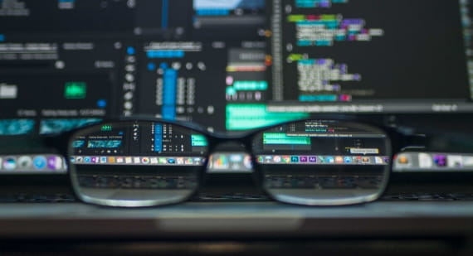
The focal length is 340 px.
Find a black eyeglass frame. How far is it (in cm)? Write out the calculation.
Position in the image: (220, 140)
Opposite edges: (51, 145), (402, 147)
Apparent span = sqrt((402 - 51)**2 + (147 - 145)**2) = 351 px
Actual span ~ 13.1 cm
Depth = focal length * actual span / apparent span = 340 * 13.1 / 351 = 12.7 cm
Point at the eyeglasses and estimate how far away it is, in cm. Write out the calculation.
Position in the image: (189, 152)
Opposite edges: (70, 161), (388, 161)
Apparent span = 388 - 70 = 318 px
Actual span ~ 12.2 cm
Depth = focal length * actual span / apparent span = 340 * 12.2 / 318 = 13.0 cm
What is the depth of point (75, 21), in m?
0.170
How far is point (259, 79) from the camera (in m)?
0.165
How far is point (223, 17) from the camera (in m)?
0.170
